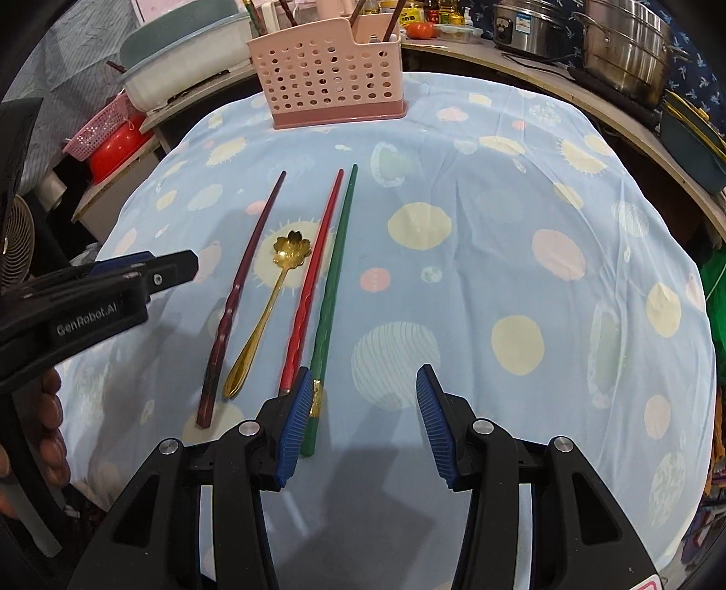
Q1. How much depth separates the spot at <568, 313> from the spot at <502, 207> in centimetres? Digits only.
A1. 5.1

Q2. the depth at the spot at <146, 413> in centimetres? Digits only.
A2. 14.1

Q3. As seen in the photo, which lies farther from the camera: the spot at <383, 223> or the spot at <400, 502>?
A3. spot at <383, 223>

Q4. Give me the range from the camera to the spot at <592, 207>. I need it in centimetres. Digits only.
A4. 18.5

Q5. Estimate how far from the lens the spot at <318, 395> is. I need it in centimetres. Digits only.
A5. 14.0

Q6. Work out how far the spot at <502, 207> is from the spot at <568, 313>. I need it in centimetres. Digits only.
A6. 10.0

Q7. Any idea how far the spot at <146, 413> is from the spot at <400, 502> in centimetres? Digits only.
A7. 17.3

